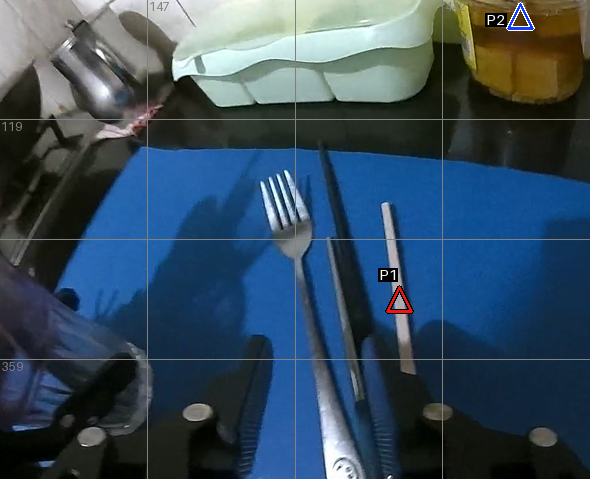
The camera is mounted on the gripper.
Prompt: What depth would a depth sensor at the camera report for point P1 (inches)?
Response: around 6.3in

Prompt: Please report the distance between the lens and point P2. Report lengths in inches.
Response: around 5.4in

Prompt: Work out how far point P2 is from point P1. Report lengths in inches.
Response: around 6.7in

